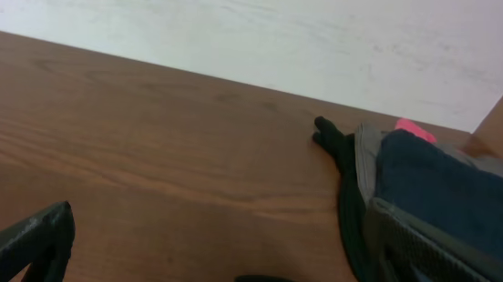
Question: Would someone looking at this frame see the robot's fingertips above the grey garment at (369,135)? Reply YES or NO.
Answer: NO.

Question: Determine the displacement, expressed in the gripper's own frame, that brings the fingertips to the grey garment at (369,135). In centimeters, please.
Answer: Move 21.9 centimeters to the right, 12.9 centimeters down and 30.4 centimeters forward.

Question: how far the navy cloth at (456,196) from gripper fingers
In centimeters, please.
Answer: I estimate 37.6 centimeters.

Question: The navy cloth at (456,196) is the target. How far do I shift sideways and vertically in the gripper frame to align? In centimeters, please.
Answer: In the end effector's frame, pointing the fingers straight at the navy cloth at (456,196) calls for a shift of 27.8 centimeters to the right and 15.3 centimeters down.

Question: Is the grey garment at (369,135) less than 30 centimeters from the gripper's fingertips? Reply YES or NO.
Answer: NO

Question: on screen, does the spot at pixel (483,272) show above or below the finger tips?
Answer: In the image, the spot at pixel (483,272) is below the finger tips.

